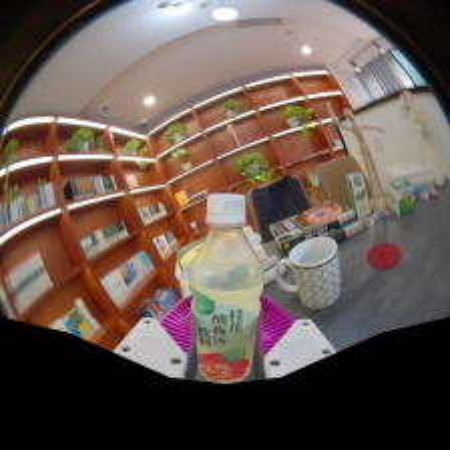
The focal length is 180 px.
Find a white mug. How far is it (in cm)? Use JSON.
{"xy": [312, 270], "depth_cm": 20.6}
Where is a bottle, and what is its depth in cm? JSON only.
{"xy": [223, 288], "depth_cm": 9.6}
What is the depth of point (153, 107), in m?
1.92
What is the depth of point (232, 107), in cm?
199.4
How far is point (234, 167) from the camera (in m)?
2.40
